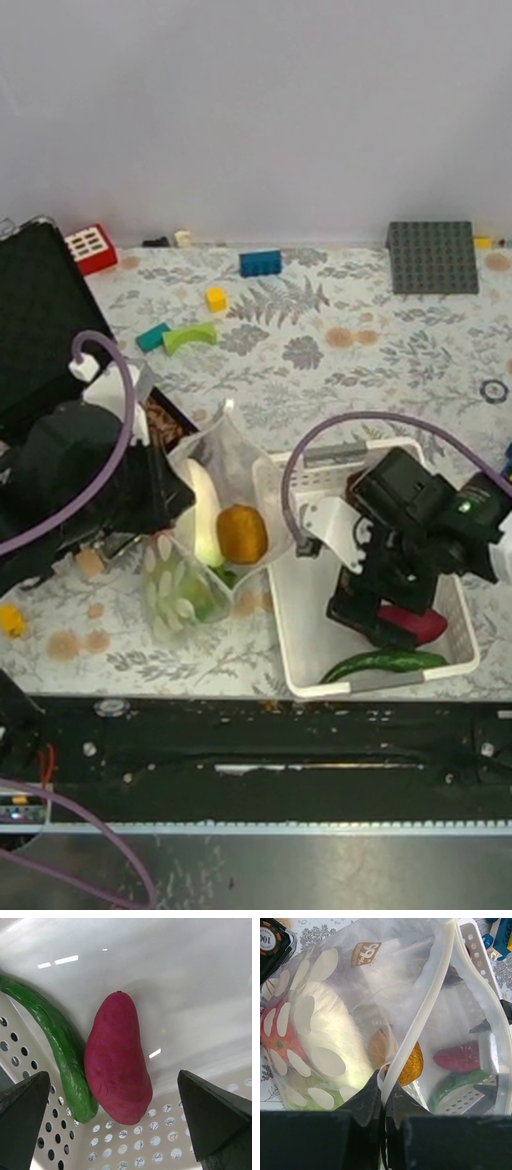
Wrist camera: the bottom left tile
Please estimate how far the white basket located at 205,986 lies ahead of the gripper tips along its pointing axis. Approx. 7.0 cm.
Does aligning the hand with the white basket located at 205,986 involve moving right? Yes.
